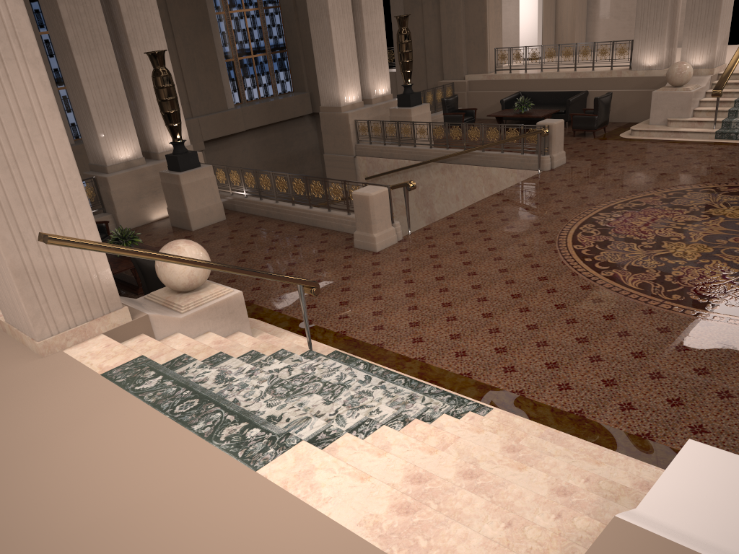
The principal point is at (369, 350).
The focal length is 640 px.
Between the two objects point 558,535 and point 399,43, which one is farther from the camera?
point 399,43

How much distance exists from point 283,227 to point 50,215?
6.01 metres

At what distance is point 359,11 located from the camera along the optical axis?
47.5ft

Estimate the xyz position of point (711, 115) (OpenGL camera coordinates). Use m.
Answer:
(6.91, 4.74, -12.86)

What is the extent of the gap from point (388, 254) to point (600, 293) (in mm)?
2992

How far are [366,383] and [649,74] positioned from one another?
12865 mm

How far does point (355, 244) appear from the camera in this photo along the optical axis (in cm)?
914

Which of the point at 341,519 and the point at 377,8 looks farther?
the point at 377,8

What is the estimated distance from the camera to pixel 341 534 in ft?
9.30

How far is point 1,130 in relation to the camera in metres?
4.24

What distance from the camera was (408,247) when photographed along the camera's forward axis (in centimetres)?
895

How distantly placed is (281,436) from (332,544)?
914mm

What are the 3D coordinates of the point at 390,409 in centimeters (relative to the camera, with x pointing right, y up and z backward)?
(14, -41, -437)

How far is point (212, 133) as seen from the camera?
19460 millimetres

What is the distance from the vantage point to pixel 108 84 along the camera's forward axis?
10829 mm

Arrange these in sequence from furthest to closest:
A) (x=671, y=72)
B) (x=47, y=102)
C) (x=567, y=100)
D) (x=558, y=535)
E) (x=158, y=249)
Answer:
(x=567, y=100), (x=671, y=72), (x=158, y=249), (x=47, y=102), (x=558, y=535)

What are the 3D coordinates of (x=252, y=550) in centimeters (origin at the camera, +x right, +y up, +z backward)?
(-52, -89, -281)

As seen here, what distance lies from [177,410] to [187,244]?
91.7 inches

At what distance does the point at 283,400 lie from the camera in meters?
4.38

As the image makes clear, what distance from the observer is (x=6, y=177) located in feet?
14.2

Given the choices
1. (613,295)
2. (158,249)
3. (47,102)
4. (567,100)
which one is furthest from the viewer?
(567,100)

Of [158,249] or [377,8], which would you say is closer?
[158,249]

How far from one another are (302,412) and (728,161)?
10.3 m
